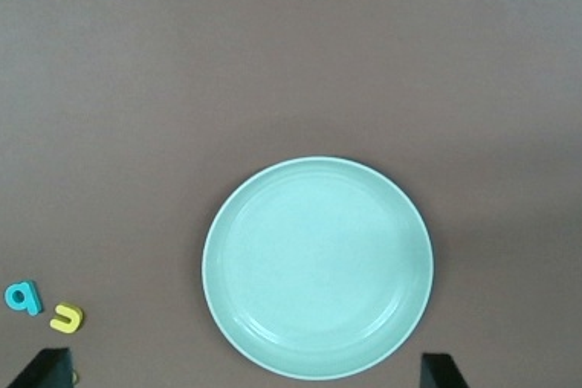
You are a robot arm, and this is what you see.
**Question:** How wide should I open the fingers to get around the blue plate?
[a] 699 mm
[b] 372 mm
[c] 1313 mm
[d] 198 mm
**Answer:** [d]

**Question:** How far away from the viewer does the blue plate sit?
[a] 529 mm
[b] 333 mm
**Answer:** [a]

